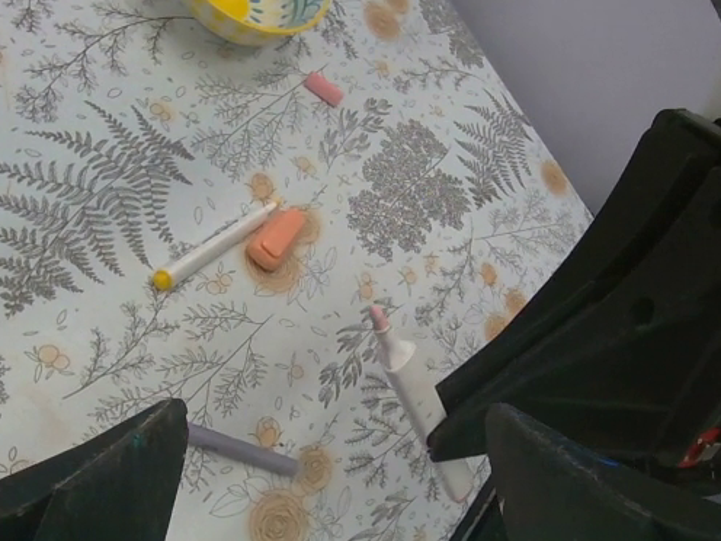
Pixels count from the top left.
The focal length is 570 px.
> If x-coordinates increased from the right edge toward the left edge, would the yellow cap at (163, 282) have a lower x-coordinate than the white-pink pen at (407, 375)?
No.
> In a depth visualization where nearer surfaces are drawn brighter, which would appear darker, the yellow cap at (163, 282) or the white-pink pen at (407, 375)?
The yellow cap.
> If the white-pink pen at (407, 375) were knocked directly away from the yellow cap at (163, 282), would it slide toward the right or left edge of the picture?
Right.
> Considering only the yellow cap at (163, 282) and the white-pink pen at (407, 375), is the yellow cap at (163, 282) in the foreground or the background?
The background.
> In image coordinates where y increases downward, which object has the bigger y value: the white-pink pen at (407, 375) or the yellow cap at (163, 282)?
The white-pink pen.
